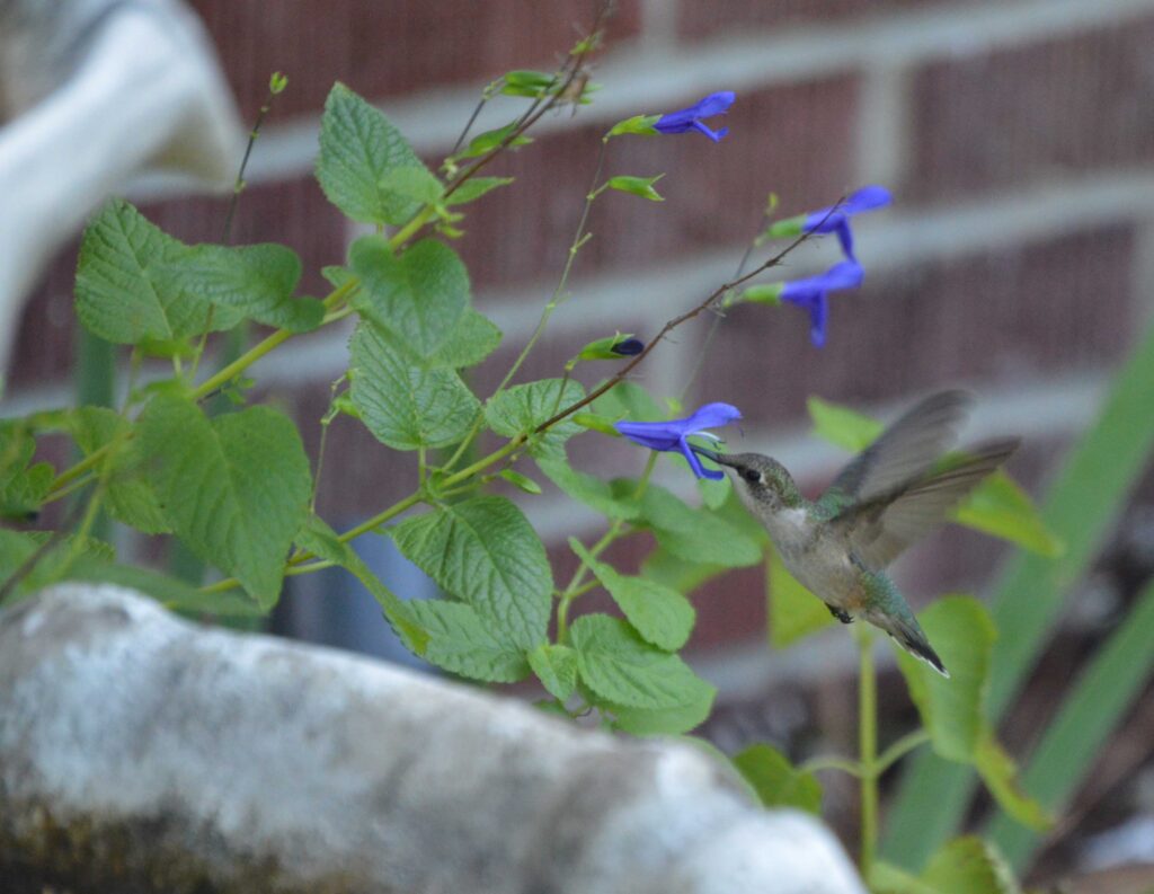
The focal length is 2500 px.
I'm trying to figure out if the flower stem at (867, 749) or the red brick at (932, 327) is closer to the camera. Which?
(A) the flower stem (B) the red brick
(A)
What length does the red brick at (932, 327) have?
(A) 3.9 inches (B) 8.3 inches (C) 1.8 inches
(B)
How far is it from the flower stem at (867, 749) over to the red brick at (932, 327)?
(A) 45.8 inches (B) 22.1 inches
(B)
